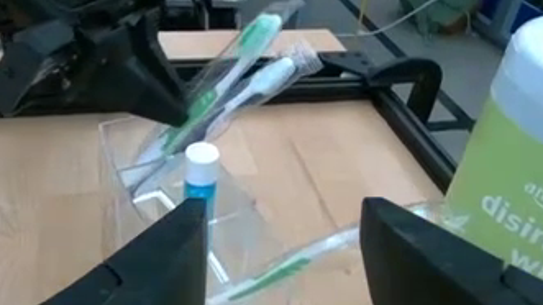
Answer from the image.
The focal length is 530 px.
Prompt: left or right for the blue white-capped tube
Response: left

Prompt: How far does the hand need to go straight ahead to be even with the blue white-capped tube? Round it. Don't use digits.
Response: twenty-two centimetres

